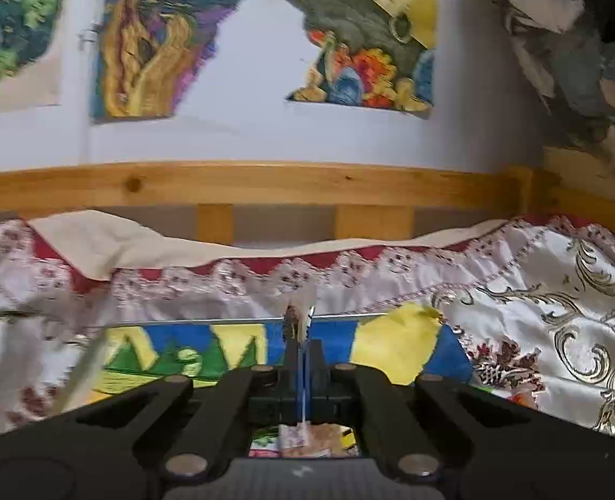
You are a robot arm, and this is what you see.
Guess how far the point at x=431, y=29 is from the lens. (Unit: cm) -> 55.7 cm
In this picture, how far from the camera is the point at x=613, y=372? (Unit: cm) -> 27.9 cm
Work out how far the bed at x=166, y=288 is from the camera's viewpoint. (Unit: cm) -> 43.2 cm
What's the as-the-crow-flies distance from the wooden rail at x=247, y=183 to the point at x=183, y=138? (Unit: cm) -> 12.6 cm
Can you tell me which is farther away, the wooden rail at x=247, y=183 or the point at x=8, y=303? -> the wooden rail at x=247, y=183
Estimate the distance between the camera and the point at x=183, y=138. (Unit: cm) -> 53.3 cm
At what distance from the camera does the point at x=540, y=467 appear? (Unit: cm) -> 4.9 cm
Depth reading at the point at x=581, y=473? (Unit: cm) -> 4.5 cm
